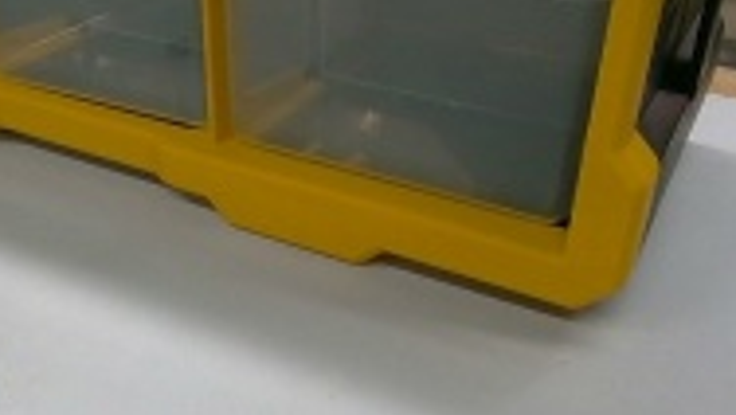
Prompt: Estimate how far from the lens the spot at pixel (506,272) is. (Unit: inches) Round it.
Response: About 9 inches.

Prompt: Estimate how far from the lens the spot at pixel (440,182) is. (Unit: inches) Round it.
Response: About 10 inches.

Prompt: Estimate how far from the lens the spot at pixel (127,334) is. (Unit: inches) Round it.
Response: About 9 inches.

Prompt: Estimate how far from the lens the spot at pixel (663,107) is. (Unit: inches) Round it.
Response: About 10 inches.

